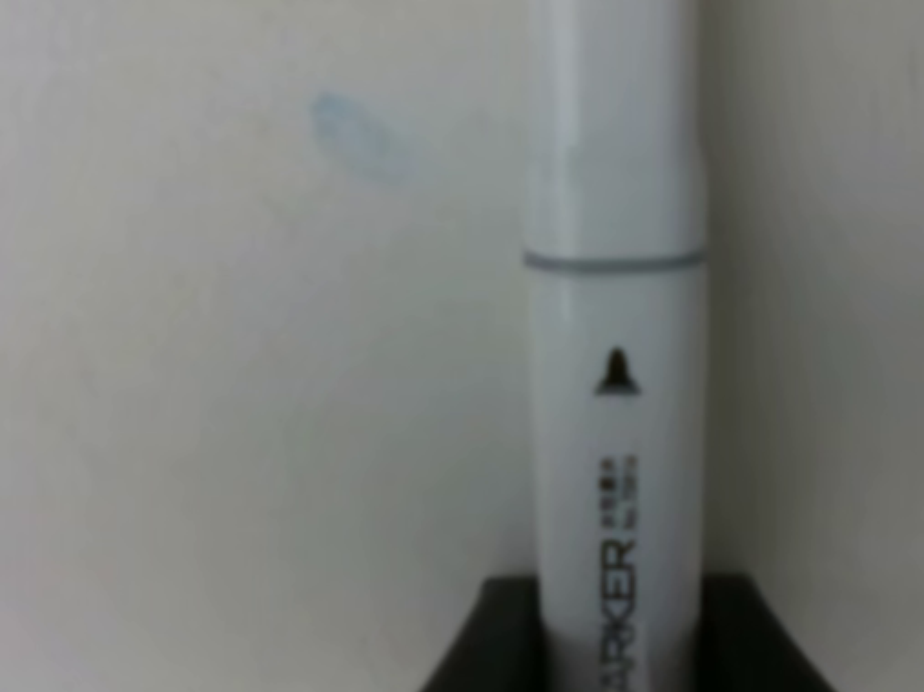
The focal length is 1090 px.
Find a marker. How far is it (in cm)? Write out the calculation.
Position in the image: (616, 175)
Edges: (533, 349), (706, 349)
Size in pixels = 706 - 533 = 173 px
Real size ~ 1.6 cm
Depth = focal length * real size / size in pixels = 1090 * 1.6 / 173 = 10.1 cm
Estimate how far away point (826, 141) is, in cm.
10.4
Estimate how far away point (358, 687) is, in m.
0.128
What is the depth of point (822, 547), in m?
0.122
